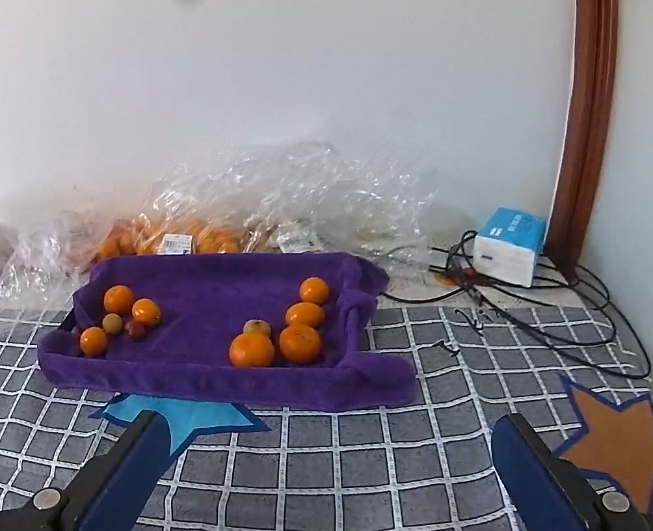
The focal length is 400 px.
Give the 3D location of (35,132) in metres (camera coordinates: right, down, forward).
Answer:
(-0.530, -0.258, 0.564)

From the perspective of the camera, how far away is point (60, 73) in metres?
0.518

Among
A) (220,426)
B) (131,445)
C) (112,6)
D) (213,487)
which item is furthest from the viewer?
(112,6)

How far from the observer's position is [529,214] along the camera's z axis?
23.05 inches

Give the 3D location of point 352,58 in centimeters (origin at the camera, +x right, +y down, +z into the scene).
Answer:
(3.8, -30.8, 53.7)

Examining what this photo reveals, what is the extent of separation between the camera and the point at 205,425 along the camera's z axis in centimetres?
31.7

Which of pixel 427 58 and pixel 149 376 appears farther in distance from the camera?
pixel 427 58

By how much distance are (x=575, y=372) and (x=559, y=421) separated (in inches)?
3.17

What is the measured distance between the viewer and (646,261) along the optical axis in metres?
0.432

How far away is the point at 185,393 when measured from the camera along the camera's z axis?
1.104ft

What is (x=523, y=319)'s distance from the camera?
441 mm

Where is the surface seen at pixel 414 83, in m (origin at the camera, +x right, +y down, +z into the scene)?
(0.131, -0.277, 0.554)

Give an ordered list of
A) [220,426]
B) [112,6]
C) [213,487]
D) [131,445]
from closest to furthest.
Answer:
[131,445]
[213,487]
[220,426]
[112,6]

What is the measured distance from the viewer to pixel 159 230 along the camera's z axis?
1.878 ft

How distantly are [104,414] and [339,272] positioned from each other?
31.3 centimetres

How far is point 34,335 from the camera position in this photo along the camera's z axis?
40.7 cm

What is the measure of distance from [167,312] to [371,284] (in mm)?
251

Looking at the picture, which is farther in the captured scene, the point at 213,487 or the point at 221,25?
the point at 221,25

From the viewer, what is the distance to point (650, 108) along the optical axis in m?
0.391

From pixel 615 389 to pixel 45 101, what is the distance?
36.72 inches

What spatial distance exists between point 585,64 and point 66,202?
927 millimetres

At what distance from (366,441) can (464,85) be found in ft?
1.714
